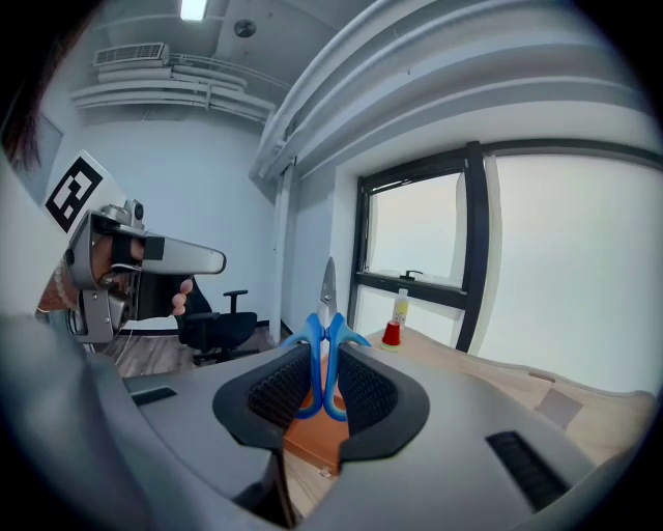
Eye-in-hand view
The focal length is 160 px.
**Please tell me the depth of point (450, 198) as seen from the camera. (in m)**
0.777

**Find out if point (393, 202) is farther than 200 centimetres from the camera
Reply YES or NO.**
NO

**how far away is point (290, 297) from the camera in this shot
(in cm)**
176.6

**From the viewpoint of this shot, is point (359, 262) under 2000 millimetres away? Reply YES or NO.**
YES

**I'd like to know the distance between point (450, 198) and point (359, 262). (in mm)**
812

